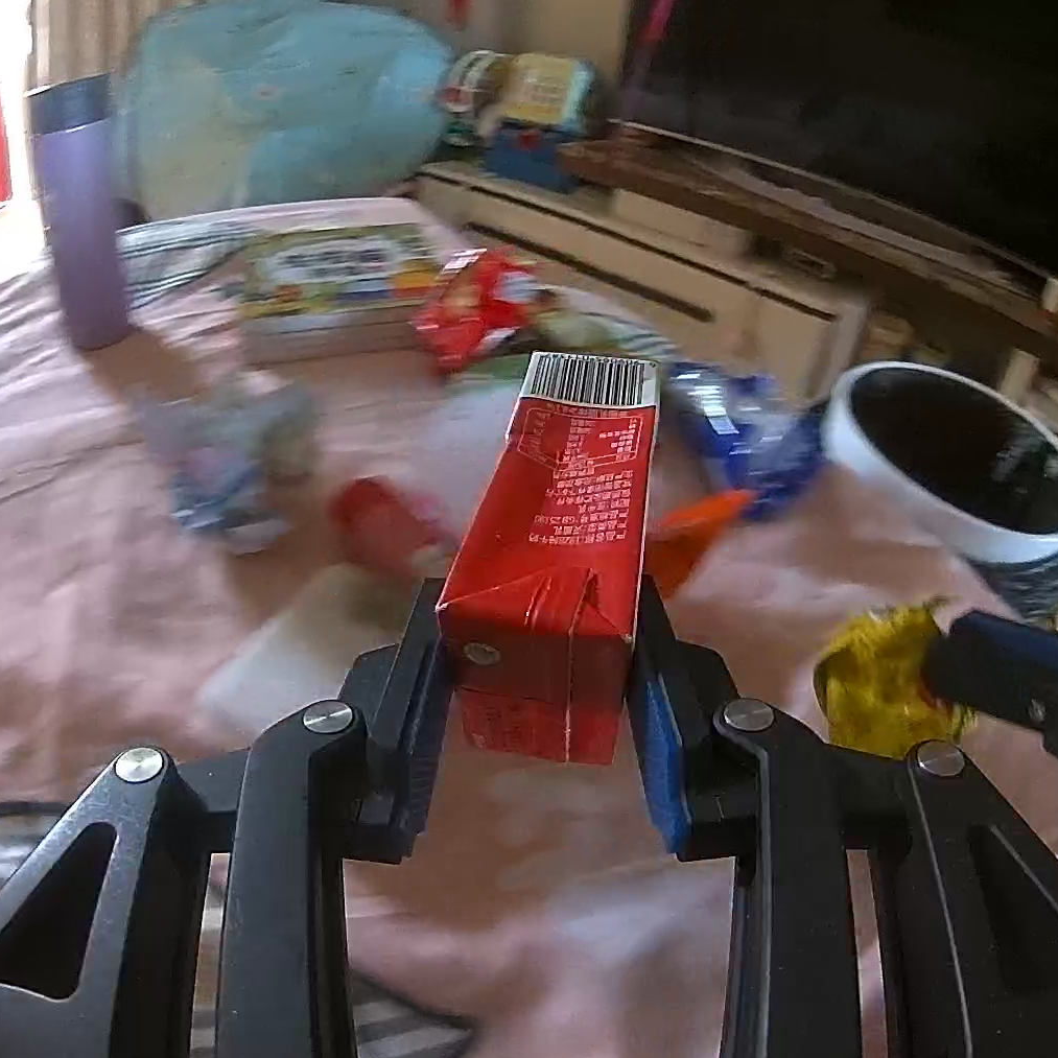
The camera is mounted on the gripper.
Pulling a string tight with the red packet near [537, 604] as the anchor and the blue wrapper near [757, 444] as the far end, which way does it stretch in the image, left or right? Format: JSON
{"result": "right"}
If the blue wrapper near [757, 444] were knocked directly away from the red packet near [537, 604], would it slide toward the right or left edge of the picture? Format: JSON
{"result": "right"}
If the camera were focused on the red packet near [537, 604], would switching to the blue wrapper near [757, 444] mean focusing farther away? Format: JSON
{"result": "yes"}
